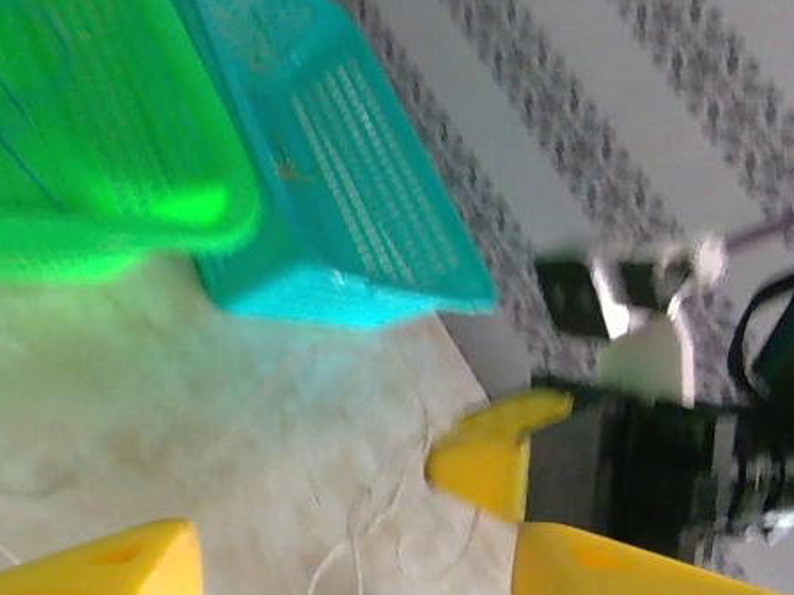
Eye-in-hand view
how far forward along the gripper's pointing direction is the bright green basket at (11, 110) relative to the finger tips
34.9 cm
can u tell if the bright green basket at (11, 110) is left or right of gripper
Left
